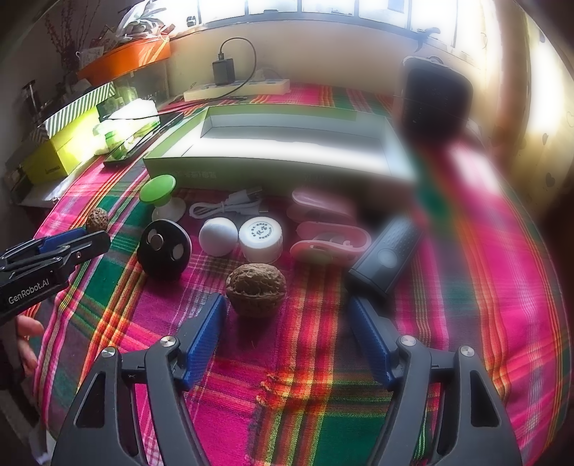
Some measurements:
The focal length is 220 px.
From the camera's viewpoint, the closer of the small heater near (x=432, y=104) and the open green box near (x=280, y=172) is the open green box.
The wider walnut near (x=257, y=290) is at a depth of 10.7 cm.
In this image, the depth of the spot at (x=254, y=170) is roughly 16.0 cm.
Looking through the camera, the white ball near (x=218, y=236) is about 13.2 cm away.
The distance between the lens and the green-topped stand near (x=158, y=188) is 14.9 cm.
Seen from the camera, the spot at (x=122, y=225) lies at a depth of 16.7 cm.
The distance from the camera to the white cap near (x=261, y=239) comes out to 13.1 cm.
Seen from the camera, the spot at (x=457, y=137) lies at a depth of 22.1 cm.
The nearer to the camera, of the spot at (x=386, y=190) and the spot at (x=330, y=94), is the spot at (x=386, y=190).
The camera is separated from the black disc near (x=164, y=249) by 12.6 cm.
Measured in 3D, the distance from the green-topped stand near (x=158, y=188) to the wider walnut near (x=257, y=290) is 11.5 cm.
